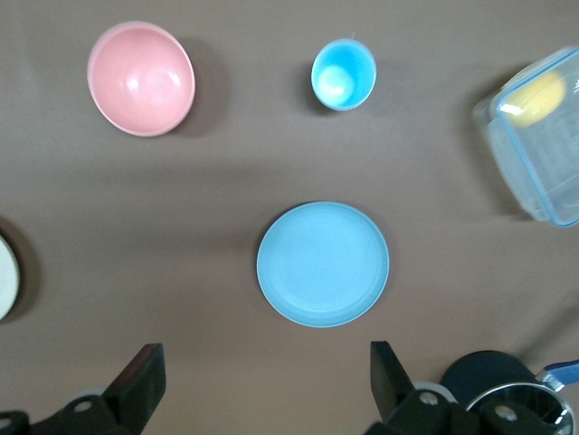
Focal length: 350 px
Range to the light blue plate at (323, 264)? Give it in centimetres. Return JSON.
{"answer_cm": 55.3}

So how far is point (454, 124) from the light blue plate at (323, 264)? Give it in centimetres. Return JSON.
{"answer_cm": 28.5}

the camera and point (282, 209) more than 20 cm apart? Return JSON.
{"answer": true}

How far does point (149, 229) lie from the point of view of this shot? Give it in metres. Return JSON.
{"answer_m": 0.545}

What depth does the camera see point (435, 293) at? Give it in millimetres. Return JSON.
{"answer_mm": 565}

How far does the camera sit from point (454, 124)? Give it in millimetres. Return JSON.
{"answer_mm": 510}

